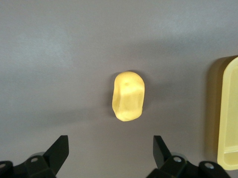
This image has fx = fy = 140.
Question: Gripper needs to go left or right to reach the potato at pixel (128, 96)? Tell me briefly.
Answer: The answer is right.

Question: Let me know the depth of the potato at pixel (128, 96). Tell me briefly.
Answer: I'd estimate 247 millimeters.

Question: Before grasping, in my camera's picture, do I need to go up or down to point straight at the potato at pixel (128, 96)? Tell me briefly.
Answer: Needs to go up.

